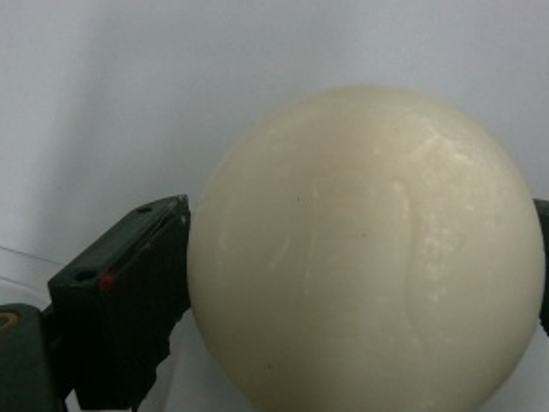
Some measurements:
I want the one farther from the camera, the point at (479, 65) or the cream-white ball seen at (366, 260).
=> The point at (479, 65) sits farther back.
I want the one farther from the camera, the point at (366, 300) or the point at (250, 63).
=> The point at (250, 63) sits farther back.
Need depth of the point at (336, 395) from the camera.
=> I'd say 6.8 cm.
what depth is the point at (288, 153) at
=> Looks like 7.1 cm.
